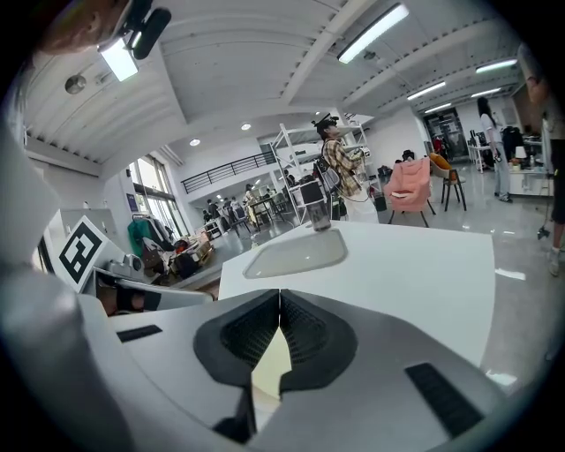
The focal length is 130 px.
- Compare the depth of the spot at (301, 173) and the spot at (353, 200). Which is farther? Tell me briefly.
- the spot at (301, 173)
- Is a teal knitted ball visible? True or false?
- false
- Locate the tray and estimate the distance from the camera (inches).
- (296, 252), 19.2in
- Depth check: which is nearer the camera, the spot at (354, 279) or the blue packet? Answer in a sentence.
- I can't see the blue packet here.
